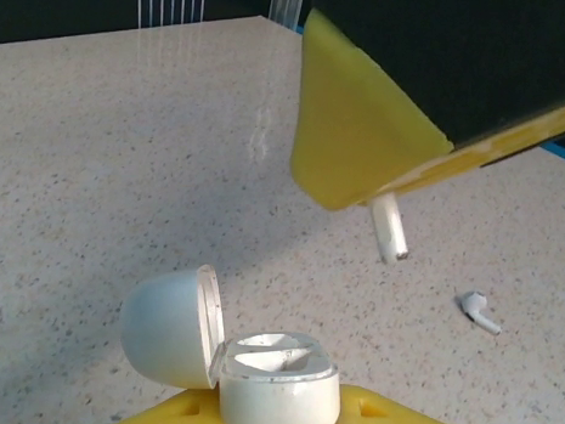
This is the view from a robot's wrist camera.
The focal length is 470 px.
From this photo, how wide is the lid at pixel (171, 326)?
Answer: 0.018 m
Distance of the white charging case at pixel (272, 420) from the lens?
Answer: 0.072 m
